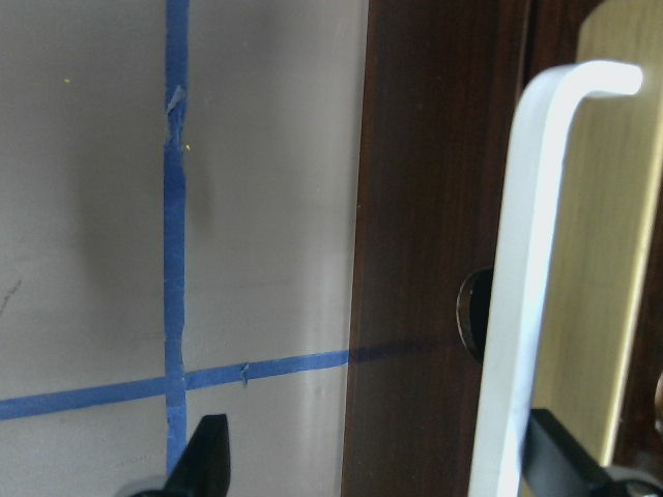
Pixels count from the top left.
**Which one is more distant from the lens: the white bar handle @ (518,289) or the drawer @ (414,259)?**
Measured from the camera, the farther of the white bar handle @ (518,289) and the drawer @ (414,259) is the drawer.

